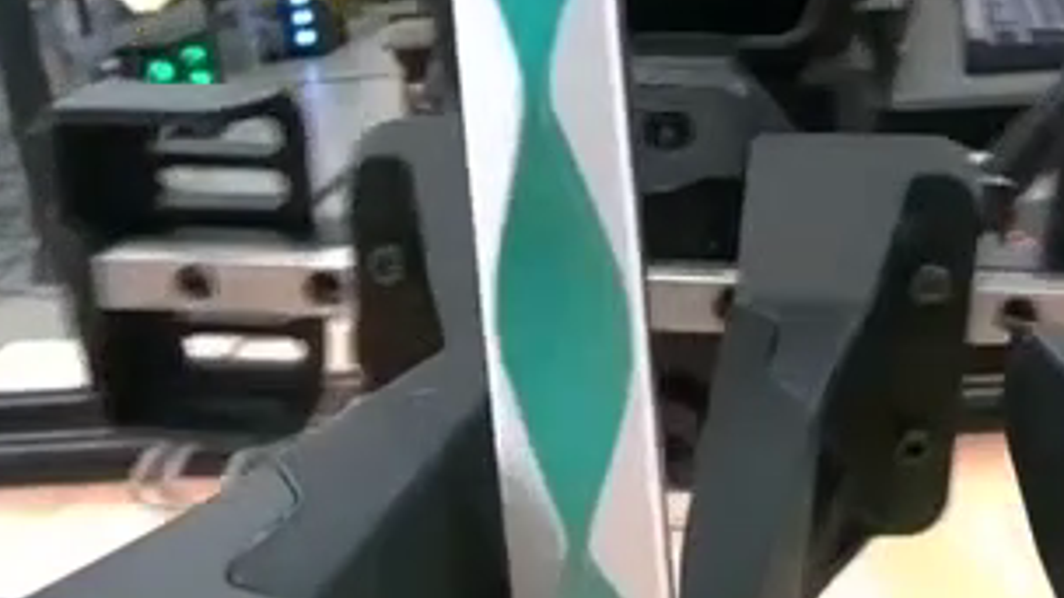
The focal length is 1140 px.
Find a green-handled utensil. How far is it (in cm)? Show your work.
Location: (547, 253)
Endpoints: (469, 187), (630, 174)
Size in the image = √((630 − 469)² + (187 − 174)²) = 162 px
Actual size ≈ 1.1 cm
Distance from the camera = focal length × actual size / size in the image = 1140 × 1.1 / 162 = 7.7 cm
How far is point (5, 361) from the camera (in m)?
0.746
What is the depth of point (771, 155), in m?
0.146
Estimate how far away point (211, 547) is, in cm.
6.3
